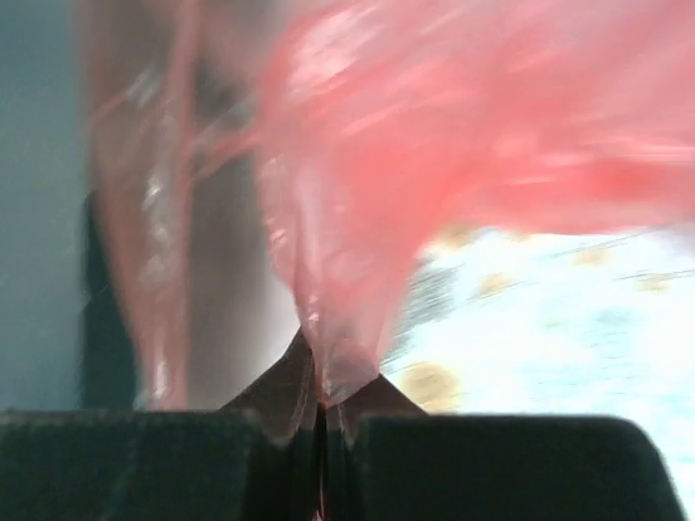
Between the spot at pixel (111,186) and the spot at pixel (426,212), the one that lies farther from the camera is the spot at pixel (111,186).
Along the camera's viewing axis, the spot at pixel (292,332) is 32.8 cm out.
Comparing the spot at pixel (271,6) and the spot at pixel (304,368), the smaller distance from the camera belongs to the spot at pixel (304,368).
